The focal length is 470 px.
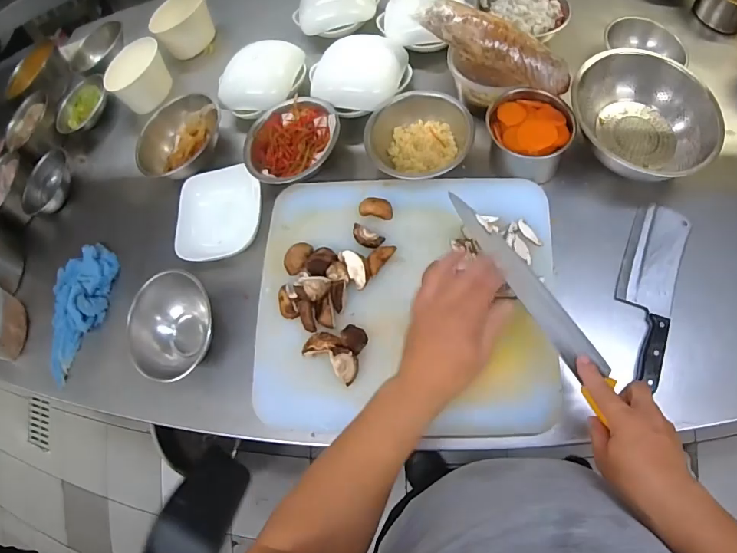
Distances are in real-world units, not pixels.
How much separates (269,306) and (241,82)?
397 millimetres

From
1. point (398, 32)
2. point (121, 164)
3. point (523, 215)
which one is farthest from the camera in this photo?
point (121, 164)

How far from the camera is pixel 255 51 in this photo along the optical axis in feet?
2.445

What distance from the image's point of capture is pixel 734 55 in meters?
0.703

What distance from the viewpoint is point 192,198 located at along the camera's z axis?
0.721 metres

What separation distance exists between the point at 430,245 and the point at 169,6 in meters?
0.787

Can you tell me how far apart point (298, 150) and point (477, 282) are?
1.297 ft

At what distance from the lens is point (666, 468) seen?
0.330m

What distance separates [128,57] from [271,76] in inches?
15.29

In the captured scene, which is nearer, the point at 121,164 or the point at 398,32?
the point at 398,32

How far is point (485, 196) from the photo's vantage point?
0.621 metres

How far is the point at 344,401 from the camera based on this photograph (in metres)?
0.589

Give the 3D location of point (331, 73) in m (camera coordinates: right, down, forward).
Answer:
(-0.074, -0.322, 0.719)

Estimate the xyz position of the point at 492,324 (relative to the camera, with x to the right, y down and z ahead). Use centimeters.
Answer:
(12.3, 4.9, 46.1)

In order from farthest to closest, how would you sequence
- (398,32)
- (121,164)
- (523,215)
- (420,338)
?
(121,164)
(398,32)
(523,215)
(420,338)

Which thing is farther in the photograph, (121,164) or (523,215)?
(121,164)

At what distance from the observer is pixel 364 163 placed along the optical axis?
0.783m

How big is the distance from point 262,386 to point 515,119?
0.509 m

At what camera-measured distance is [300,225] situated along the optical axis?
67.0 cm

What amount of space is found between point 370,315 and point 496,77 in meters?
0.383

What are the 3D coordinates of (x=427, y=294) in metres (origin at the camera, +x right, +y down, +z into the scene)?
(0.060, 0.018, 0.479)

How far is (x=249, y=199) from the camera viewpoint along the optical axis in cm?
70.3
